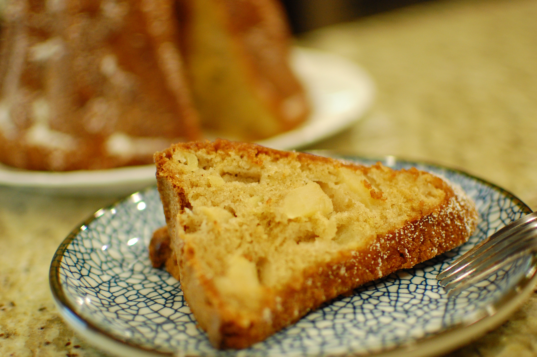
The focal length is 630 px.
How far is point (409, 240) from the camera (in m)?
0.218
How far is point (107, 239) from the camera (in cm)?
24.5
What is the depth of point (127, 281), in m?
0.226
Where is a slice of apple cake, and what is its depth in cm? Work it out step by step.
Pixel: (290, 231)
Edges: (153, 242), (475, 215)
Apparent size = sqrt((475 - 153)**2 + (242 - 215)**2) = 323 px
True size ~ 11.0 cm
Distance from the camera = focal length * true size / apparent size = 630 * 11.0 / 323 = 21.5 cm
